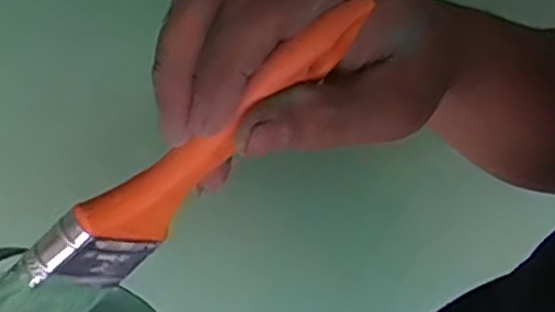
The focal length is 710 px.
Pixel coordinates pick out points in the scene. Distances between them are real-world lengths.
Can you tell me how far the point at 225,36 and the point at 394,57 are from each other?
0.063m

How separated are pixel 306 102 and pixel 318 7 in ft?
0.100

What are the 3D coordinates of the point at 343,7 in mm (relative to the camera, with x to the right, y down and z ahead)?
(21, -48, 229)

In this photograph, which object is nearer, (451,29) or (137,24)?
(451,29)

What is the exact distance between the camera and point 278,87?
0.235 meters

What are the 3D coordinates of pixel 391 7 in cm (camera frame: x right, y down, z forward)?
(3.8, -5.0, 24.1)

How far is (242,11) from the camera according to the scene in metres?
0.222

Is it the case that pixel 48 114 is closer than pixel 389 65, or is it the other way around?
pixel 389 65

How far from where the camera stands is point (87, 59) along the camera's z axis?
623 mm

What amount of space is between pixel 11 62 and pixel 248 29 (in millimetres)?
462

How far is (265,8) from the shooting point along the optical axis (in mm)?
220

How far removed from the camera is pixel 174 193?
25.1 centimetres

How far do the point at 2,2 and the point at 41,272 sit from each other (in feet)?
1.303

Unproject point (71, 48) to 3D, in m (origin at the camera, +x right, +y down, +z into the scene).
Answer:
(-0.176, -0.092, 0.615)

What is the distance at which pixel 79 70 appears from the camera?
2.077 feet

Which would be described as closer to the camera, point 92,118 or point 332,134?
point 332,134

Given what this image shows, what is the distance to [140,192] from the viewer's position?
248mm

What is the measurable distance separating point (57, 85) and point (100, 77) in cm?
4.3

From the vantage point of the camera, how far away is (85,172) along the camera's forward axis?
2.339 ft

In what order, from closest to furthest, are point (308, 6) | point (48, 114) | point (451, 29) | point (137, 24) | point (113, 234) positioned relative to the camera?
1. point (308, 6)
2. point (113, 234)
3. point (451, 29)
4. point (137, 24)
5. point (48, 114)

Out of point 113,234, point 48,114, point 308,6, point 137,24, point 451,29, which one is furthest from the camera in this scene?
point 48,114

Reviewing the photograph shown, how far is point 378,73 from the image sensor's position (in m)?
0.247
